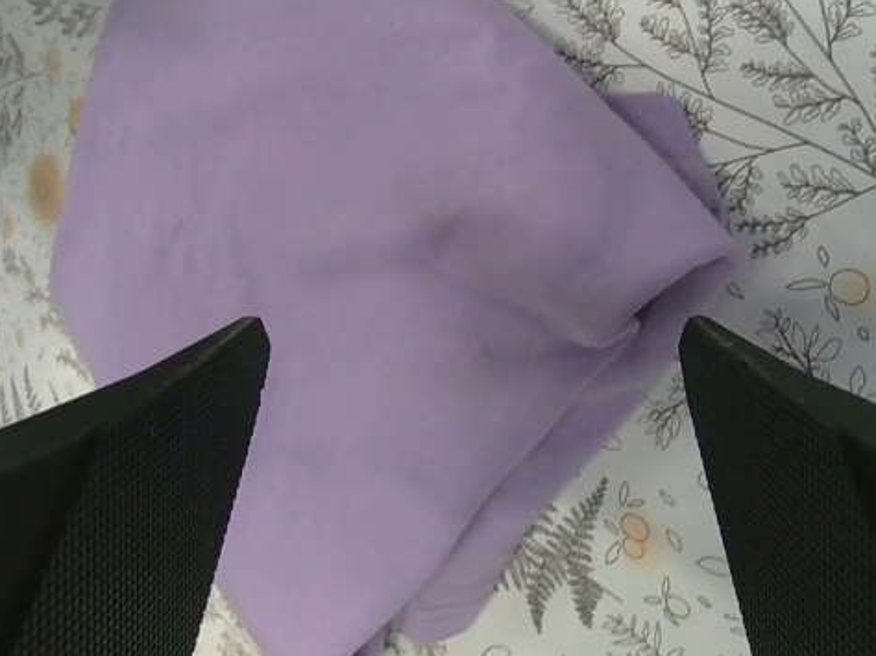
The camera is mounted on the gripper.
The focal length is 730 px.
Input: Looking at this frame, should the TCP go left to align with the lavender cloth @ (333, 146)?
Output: Yes.
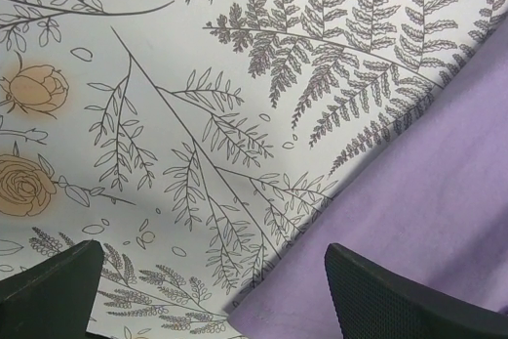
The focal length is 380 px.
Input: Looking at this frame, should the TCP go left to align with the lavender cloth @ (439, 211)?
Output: No.
